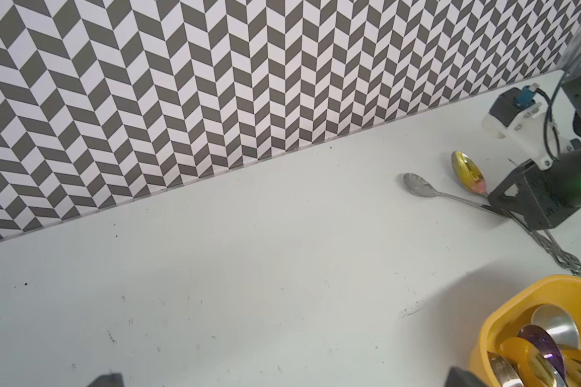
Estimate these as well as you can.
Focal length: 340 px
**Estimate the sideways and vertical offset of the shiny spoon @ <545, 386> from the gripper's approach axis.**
Shift 25.8 centimeters to the right and 20.3 centimeters down.

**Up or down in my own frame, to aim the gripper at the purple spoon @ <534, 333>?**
Move down.

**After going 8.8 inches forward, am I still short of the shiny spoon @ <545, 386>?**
No

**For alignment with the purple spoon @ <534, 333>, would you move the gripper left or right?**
Right, I think.

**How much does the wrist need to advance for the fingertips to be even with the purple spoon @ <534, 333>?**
About 17.0 centimeters.

